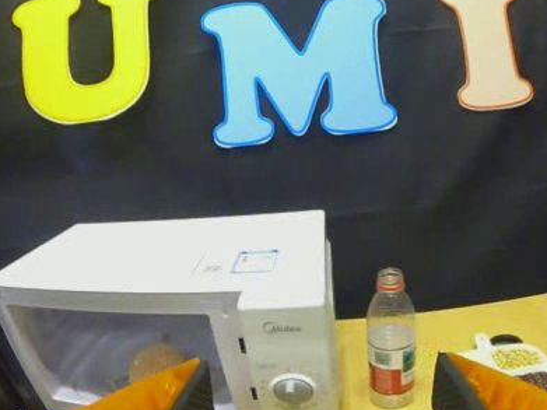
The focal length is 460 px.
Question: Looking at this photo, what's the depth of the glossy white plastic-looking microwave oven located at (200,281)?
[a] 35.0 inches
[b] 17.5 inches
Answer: b

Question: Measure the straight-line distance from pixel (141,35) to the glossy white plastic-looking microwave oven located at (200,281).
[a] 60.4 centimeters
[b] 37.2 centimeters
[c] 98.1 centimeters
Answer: a

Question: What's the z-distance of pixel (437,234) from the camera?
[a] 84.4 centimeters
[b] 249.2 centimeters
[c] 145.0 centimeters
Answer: a

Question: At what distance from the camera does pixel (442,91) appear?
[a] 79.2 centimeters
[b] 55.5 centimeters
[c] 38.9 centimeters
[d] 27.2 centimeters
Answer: a

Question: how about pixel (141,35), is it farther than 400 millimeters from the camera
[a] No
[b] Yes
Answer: b

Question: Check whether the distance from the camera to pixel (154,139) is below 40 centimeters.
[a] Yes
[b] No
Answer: b

